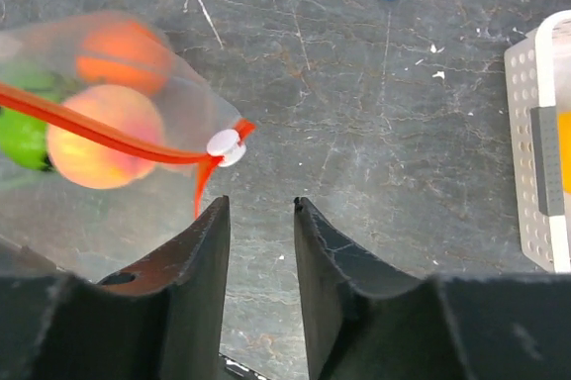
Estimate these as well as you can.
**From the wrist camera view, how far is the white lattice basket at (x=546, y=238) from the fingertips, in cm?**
~28.1 cm

